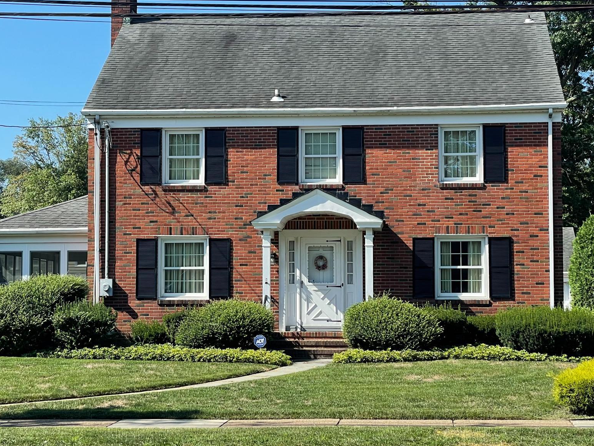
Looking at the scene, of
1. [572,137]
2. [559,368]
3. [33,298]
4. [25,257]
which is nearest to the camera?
[559,368]

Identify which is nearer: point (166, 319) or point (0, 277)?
point (166, 319)

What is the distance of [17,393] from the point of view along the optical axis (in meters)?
14.6

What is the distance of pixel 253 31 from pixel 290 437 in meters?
16.5

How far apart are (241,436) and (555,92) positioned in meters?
13.8

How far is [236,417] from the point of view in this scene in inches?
498

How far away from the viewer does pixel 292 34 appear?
2476 centimetres

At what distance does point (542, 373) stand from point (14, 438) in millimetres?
9640

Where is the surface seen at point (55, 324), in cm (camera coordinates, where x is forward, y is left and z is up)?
(1964, 557, -232)

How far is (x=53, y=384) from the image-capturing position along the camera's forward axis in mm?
15321

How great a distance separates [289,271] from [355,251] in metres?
1.71

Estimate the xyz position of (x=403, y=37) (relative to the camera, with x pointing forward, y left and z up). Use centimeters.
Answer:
(2435, -301, 524)

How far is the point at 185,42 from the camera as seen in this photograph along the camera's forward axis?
2447 cm

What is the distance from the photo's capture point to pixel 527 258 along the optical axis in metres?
21.1

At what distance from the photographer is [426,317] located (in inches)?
756

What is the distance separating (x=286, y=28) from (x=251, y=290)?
830cm

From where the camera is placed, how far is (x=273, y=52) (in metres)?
24.0

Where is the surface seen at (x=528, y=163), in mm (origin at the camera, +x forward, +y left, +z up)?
(21151, -5665, 1450)

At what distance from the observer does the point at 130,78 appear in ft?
75.1

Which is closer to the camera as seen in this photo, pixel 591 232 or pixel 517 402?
pixel 517 402

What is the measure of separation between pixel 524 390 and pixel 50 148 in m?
54.2

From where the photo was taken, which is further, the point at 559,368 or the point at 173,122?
the point at 173,122

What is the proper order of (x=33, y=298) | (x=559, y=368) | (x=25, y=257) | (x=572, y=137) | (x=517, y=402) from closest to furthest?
(x=517, y=402)
(x=559, y=368)
(x=33, y=298)
(x=25, y=257)
(x=572, y=137)
